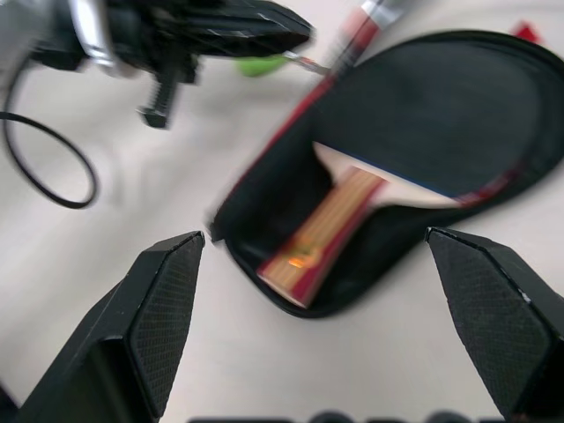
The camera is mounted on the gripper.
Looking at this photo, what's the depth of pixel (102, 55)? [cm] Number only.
20.7
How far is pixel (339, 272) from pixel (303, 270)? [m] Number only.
0.023
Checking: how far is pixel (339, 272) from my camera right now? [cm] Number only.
21.7
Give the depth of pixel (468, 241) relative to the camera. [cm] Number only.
8.5
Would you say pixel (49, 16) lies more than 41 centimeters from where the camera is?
no
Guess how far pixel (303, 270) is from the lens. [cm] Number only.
21.2
